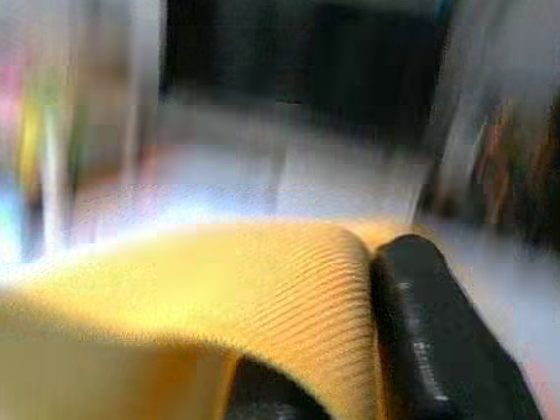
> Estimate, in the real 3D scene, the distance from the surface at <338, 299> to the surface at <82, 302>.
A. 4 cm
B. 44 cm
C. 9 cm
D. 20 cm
A
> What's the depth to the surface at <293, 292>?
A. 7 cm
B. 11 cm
A
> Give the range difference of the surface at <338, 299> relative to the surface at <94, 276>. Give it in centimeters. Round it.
-2 cm
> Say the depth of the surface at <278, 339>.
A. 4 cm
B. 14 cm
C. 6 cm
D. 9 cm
C
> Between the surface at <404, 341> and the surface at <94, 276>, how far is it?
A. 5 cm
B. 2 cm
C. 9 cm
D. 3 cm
A
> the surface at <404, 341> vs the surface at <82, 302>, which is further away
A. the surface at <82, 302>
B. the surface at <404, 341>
A
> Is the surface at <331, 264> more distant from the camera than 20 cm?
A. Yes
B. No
B
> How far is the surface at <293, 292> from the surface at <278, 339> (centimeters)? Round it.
1 cm
